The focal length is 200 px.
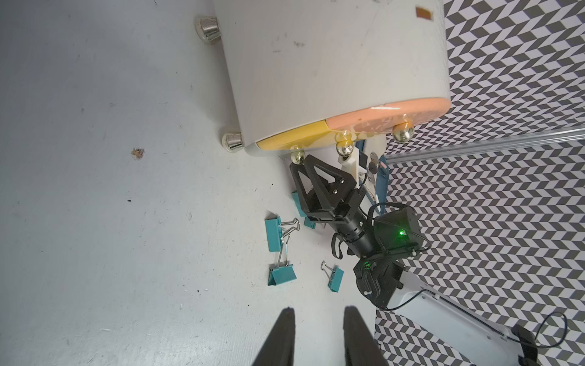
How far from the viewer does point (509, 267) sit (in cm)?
65.2

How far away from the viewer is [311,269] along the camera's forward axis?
446 mm

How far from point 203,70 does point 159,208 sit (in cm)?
17.3

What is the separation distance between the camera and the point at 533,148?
2.252 feet

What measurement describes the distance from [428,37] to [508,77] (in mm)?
564

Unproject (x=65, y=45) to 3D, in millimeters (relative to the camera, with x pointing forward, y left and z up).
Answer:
(171, 200, 114)

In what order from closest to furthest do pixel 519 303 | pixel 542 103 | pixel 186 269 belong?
1. pixel 186 269
2. pixel 542 103
3. pixel 519 303

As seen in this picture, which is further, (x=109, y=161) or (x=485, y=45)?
(x=485, y=45)

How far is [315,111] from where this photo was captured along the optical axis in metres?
0.162

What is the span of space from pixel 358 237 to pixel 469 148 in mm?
700

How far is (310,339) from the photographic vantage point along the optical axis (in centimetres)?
43.4

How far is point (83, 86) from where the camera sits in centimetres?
17.8

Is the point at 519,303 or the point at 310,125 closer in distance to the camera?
the point at 310,125

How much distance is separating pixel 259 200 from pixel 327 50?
0.767ft

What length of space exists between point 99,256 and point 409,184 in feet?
3.114

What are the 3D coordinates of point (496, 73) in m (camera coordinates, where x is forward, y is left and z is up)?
(0.504, -0.469, 0.278)

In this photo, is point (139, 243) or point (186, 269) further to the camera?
point (186, 269)

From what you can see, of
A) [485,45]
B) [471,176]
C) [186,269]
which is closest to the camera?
[186,269]

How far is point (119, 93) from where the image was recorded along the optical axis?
197mm

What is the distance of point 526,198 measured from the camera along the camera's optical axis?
0.668 metres

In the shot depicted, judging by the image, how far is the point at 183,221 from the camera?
241 millimetres

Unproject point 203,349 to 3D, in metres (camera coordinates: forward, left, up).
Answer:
(0.254, 0.128, -0.182)

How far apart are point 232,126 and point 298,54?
174 millimetres
